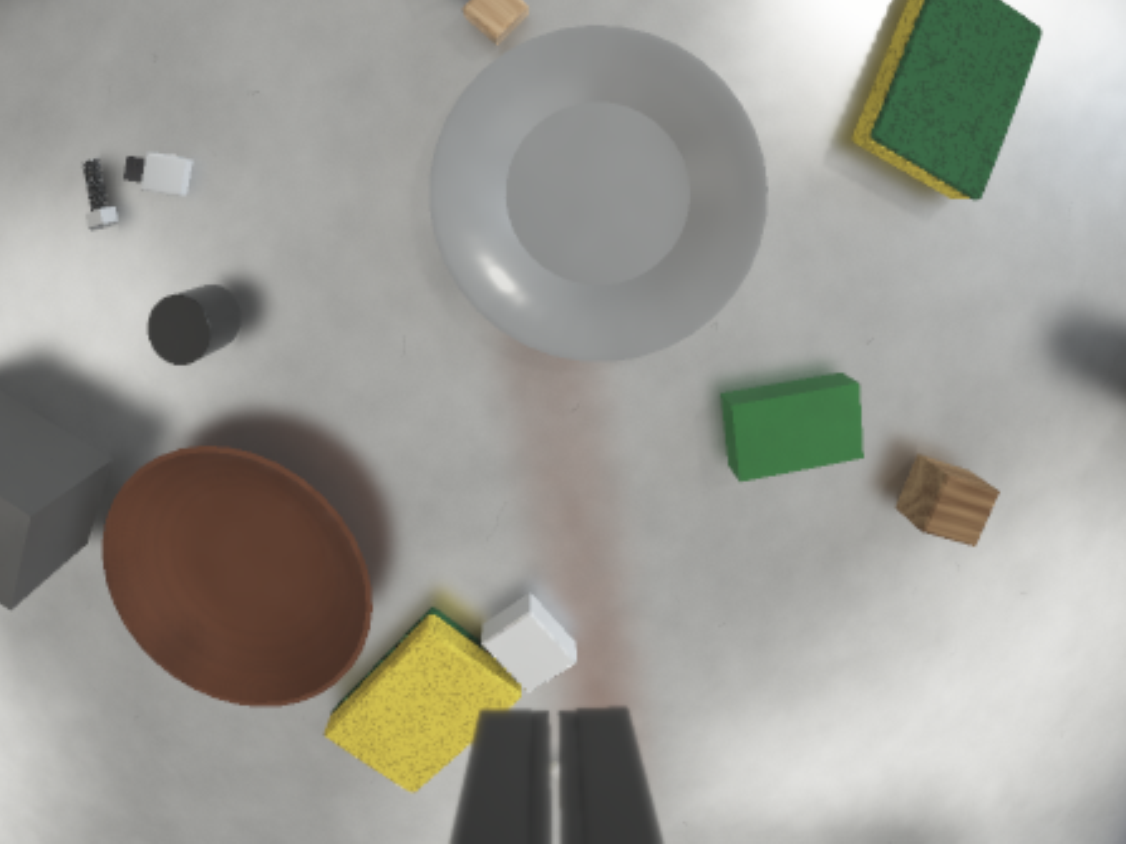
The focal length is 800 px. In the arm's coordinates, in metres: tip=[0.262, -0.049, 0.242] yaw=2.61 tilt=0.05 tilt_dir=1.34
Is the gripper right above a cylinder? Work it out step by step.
Cylinder: pixel (192, 323)
Going straight down, the gripper lands at: (539, 347)
Gap right in the image ≈ -0.152 m
Gap up in the image ≈ 0.018 m
Image right, in the arm's axes = (cos(yaw), sin(yaw)) = (cos(2.61), sin(2.61)) = (-0.862, 0.507)
Image up, in the arm's axes = (-sin(yaw), cos(yaw)) = (-0.507, -0.862)
Move = gap right × image right + gap up × image up = -0.152 × (-0.862, 0.507) + 0.018 × (-0.507, -0.862) = (0.122, -0.093) m
Target = tip + move = (0.262, -0.049) + (0.122, -0.093) = (0.384, -0.142) m
Length of the move = √(0.122² + (-0.093)²) = 0.153 m
Lined up (within 0.02 m)? 0.153 ≥ 0.02, so no
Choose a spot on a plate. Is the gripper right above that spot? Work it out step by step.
Plate: pixel (598, 192)
Going straight down, the gripper lands at: (539, 347)
Gap right in the image ≈ 0.027 m
Gap up in the image ≈ 0.068 m
Image right, in the arm's axes = (cos(yaw), sin(yaw)) = (cos(2.61), sin(2.61)) = (-0.862, 0.507)
Image up, in the arm's axes = (-sin(yaw), cos(yaw)) = (-0.507, -0.862)
Move = gap right × image right + gap up × image up = 0.027 × (-0.862, 0.507) + 0.068 × (-0.507, -0.862) = (-0.058, -0.045) m
Target = tip + move = (0.262, -0.049) + (-0.058, -0.045) = (0.204, -0.094) m
Length of the move = √((-0.058)² + (-0.045)²) = 0.073 m
Lined up (within 0.02 m)? 0.073 ≥ 0.02, so no
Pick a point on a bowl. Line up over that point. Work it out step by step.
Bowl: pixel (238, 575)
Going straight down, the gripper lands at: (539, 347)
Gap right in the image ≈ -0.162 m
Gap up in the image ≈ -0.121 m
Image right, in the arm's axes = (cos(yaw), sin(yaw)) = (cos(2.61), sin(2.61)) = (-0.862, 0.507)
Image up, in the arm's axes = (-sin(yaw), cos(yaw)) = (-0.507, -0.862)
Move = gap right × image right + gap up × image up = -0.162 × (-0.862, 0.507) + (-0.121) × (-0.507, -0.862) = (0.201, 0.022) m
Target = tip + move = (0.262, -0.049) + (0.201, 0.022) = (0.463, -0.027) m
Length of the move = √(0.201² + 0.022²) = 0.202 m
Lined up already (within 0.02 m)? 0.202 ≥ 0.02, so no
